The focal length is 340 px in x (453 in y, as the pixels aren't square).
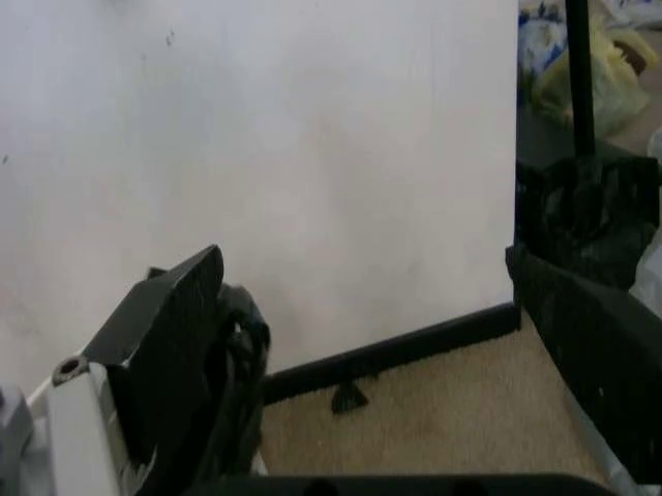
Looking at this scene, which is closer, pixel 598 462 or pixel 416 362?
pixel 598 462

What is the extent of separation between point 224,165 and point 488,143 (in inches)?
15.75

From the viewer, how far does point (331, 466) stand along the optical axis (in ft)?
1.79

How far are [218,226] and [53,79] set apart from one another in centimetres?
25.9

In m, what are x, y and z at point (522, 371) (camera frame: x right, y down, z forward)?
(0.333, 0.155, 0.563)

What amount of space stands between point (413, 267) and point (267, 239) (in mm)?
249

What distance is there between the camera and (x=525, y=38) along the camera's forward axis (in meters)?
1.36

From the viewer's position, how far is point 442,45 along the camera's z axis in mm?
460

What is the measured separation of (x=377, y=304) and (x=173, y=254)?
35.0 centimetres

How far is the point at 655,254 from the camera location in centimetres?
50.4

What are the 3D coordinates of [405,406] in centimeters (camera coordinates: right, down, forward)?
(13.9, 20.4, 57.9)

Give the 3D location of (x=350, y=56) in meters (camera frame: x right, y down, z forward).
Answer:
(0.034, -0.198, 0.460)

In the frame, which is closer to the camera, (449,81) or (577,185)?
(449,81)

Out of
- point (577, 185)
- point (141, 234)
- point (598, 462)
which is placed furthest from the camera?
point (577, 185)

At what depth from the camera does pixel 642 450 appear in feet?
0.24

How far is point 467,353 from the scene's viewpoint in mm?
617

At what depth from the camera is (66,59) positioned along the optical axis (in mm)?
446

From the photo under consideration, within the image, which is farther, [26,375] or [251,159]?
[26,375]

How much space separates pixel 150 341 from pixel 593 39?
1352 mm

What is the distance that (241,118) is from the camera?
482 mm

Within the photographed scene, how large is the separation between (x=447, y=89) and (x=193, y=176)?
384mm

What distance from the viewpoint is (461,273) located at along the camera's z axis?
1.922 ft

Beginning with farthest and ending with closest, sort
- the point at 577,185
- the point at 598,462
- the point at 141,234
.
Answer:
1. the point at 577,185
2. the point at 141,234
3. the point at 598,462
